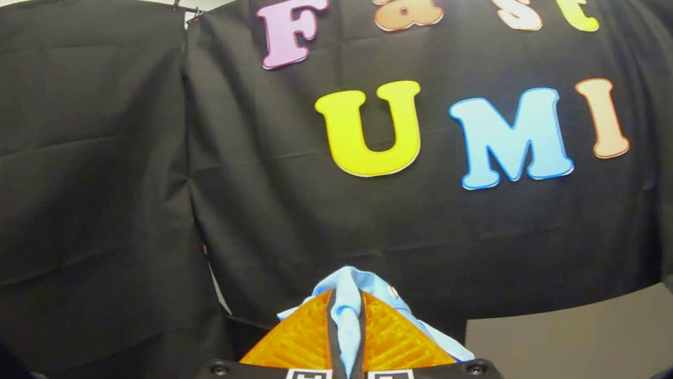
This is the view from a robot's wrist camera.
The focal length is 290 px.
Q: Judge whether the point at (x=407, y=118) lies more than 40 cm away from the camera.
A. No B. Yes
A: B
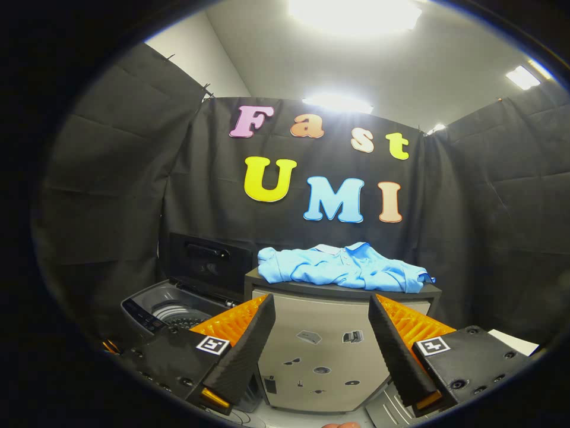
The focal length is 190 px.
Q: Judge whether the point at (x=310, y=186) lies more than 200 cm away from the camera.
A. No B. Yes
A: A
